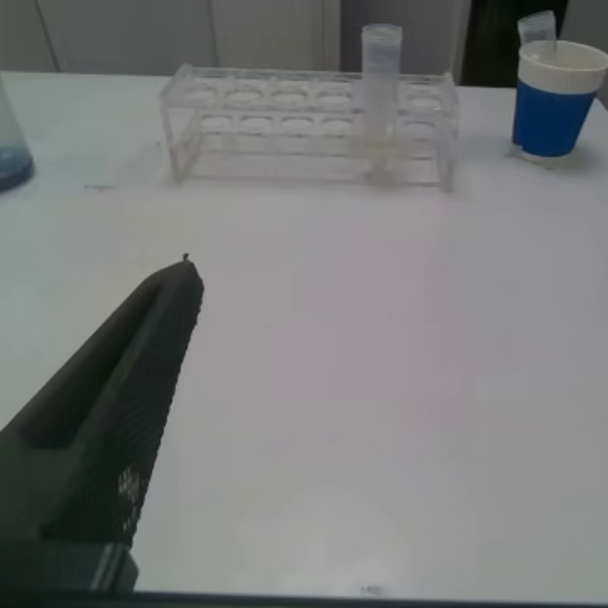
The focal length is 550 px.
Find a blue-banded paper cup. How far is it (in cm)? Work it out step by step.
Location: (561, 81)
Opposite edges: (556, 156), (567, 43)
Size in pixels = √((567 − 556)² + (156 − 43)²) = 114 px
True size ≈ 10.2 cm
Distance from the camera = focal length × true size / size in pixels = 550 × 10.2 / 114 = 49.2 cm
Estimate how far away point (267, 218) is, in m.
0.434
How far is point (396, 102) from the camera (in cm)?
45.0
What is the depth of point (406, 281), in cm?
38.1
